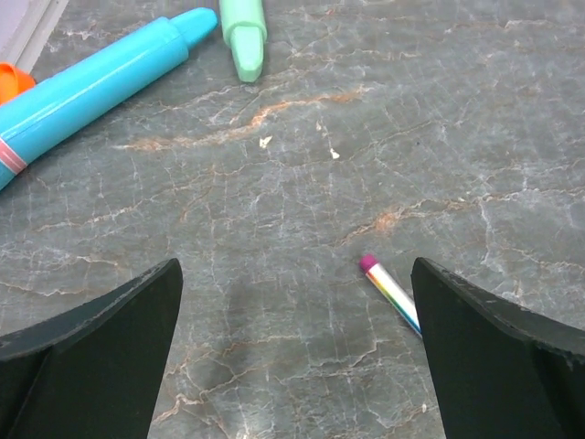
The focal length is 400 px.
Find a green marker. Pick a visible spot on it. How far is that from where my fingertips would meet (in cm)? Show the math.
Where the fingertips would meet: pixel (298, 270), depth ≈ 14.9 cm
Green marker: pixel (244, 31), depth ≈ 27.4 cm
Forward = object depth - fingertip depth = 27.4 - 14.9 = 12.5 cm
Right of the fingertips ≈ -3.9 cm
Down from the fingertips ≈ -15.0 cm
Distance = √(forward² + right² + down²) = √(12.5² + (-3.9)² + (-15.0)²) = 19.9 cm
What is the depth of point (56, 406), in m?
0.072
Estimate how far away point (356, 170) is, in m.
0.257
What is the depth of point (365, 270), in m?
0.224
